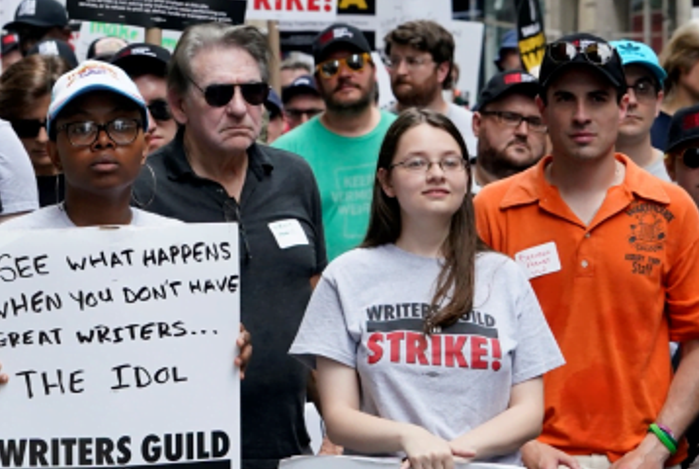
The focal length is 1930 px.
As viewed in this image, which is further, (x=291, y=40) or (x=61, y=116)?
(x=291, y=40)

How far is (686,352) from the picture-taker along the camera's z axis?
5.85m

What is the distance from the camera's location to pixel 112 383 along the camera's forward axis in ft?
16.6

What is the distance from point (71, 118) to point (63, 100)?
5 centimetres

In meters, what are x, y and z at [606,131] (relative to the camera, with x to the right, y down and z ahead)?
(0.78, -0.31, 5.91)

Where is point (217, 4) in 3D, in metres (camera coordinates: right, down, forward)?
(-0.56, -0.98, 8.18)

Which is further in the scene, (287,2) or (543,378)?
(287,2)

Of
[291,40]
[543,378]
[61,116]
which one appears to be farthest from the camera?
[291,40]

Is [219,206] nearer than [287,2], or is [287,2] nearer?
[219,206]

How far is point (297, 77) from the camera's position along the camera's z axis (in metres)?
13.0

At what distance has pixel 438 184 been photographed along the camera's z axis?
5.41m

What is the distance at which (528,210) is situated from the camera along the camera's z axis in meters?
5.94

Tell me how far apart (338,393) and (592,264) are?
947mm

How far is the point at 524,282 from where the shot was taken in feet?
17.8

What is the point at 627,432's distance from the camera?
574 centimetres

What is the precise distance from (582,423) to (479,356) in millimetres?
634

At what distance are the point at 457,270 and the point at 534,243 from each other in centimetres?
57

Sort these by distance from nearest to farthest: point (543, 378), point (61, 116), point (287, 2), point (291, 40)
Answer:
point (61, 116), point (543, 378), point (287, 2), point (291, 40)

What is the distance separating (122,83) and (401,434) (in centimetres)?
119

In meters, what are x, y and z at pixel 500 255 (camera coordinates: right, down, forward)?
(0.43, 0.06, 5.47)

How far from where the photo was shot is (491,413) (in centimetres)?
530

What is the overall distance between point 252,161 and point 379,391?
1.06 metres

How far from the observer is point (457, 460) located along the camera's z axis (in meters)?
5.17
